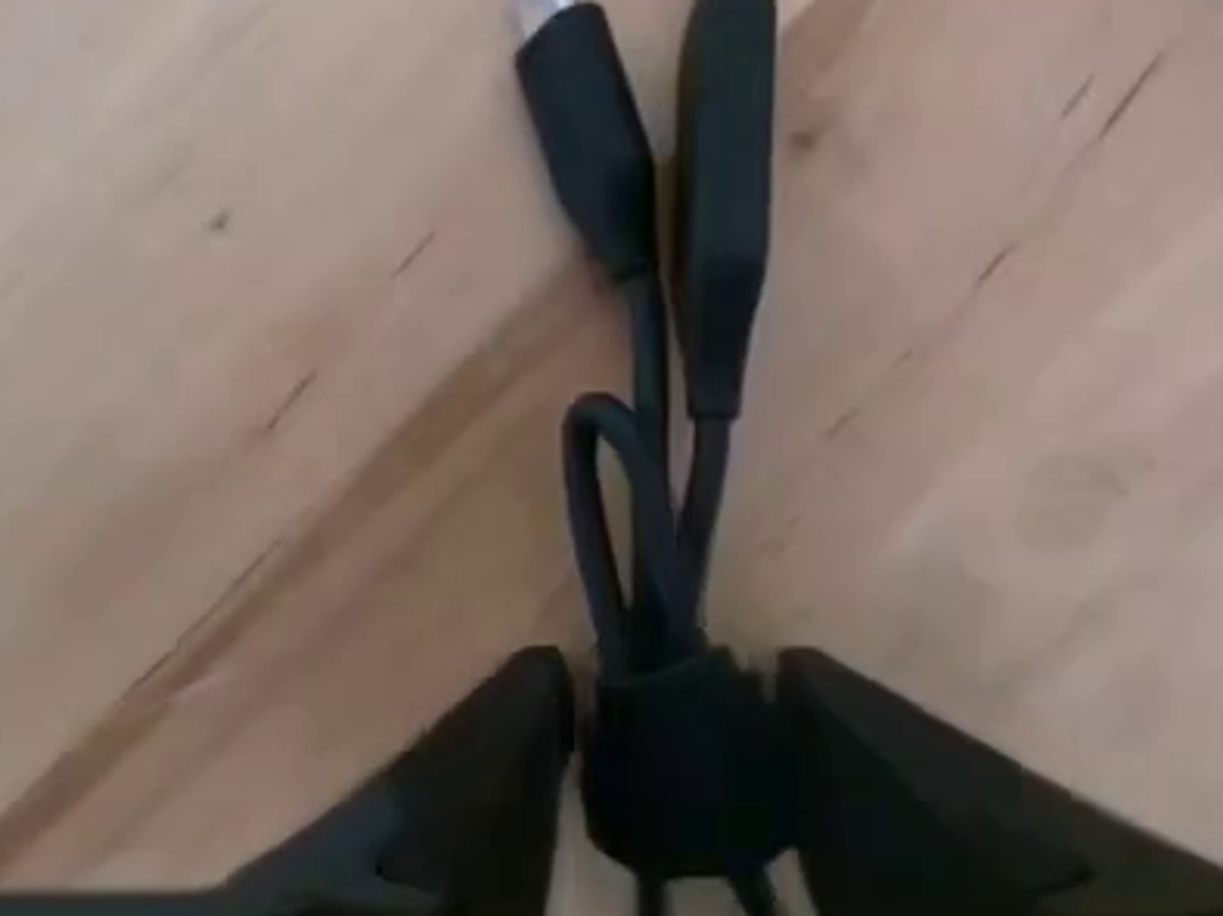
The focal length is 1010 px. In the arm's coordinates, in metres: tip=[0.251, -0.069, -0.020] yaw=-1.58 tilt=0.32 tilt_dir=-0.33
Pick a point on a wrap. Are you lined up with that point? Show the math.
Wrap: at (675, 771)
Where the gripper would land: (675, 700)
Error right in the image ≈ -0.004 m
Error up in the image ≈ -0.002 m
Image right, in the arm's axes = (cos(yaw), sin(yaw)) = (cos(-1.58), sin(-1.58)) = (-0.009, -1.000)
Image up, in the arm's axes = (-sin(yaw), cos(yaw)) = (1.000, -0.009)
Move = error right * image right + error up * image up = -0.004 * (-0.009, -1.000) + (-0.002) * (1.000, -0.009) = (-0.002, 0.004) m
Goal = tip + move = (0.251, -0.069) + (-0.002, 0.004) = (0.249, -0.065) m
Distance to move = sqrt((-0.002)^2 + 0.004^2) = 0.004 m
Lined up (within 0.02 m)? 0.004 < 0.02, so yes
